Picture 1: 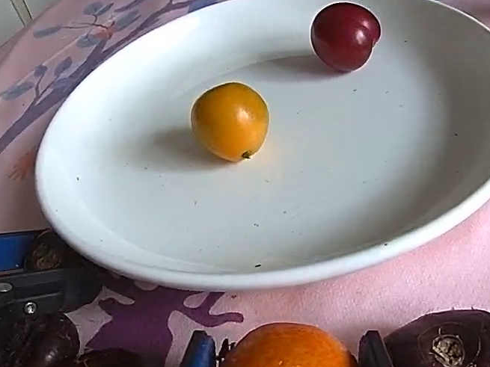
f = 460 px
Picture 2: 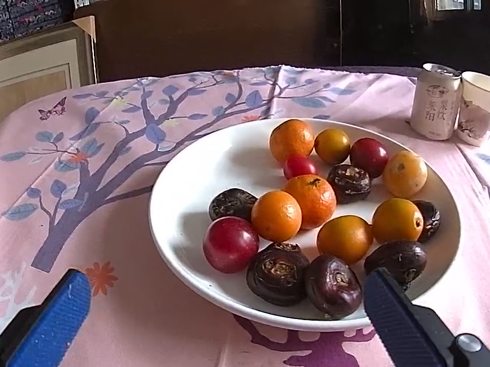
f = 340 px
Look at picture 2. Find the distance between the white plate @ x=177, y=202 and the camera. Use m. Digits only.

0.281

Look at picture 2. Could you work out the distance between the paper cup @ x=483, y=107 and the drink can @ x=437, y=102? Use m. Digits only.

0.066

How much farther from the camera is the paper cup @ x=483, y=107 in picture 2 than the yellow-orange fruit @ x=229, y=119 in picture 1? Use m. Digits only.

0.117

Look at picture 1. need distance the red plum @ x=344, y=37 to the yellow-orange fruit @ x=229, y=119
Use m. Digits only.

0.089

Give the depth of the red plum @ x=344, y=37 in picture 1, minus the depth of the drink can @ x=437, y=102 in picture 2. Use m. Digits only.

-0.110

